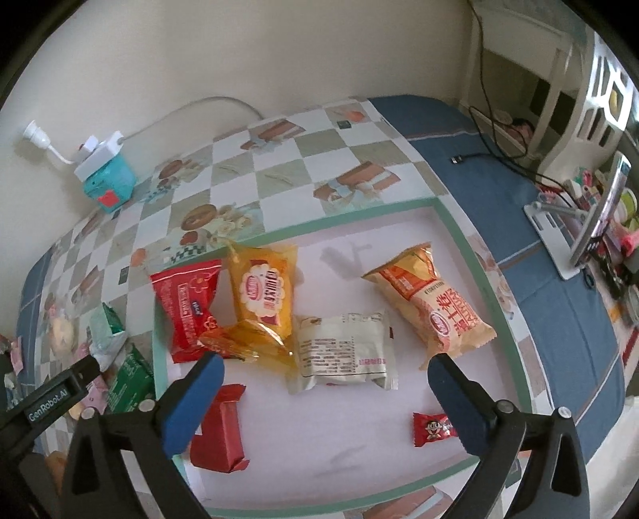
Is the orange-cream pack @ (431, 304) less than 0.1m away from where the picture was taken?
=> nope
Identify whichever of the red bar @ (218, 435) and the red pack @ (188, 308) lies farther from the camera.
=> the red pack
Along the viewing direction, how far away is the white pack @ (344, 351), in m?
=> 0.173m
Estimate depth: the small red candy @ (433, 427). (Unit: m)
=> 0.147m
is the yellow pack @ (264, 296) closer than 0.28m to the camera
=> yep
